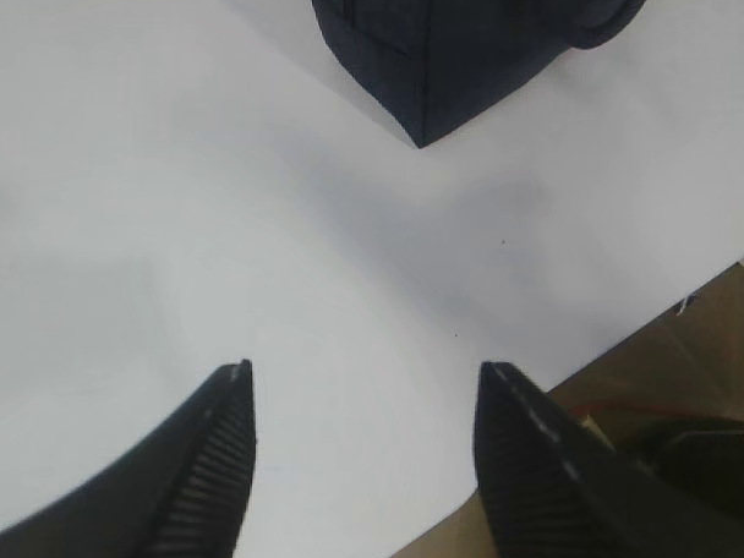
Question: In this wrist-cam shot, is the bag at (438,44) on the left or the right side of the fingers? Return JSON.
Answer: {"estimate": "right"}

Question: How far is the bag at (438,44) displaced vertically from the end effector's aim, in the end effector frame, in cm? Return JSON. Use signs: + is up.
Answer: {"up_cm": 5.7}

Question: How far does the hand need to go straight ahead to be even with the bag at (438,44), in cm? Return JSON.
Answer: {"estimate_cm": 26.9}

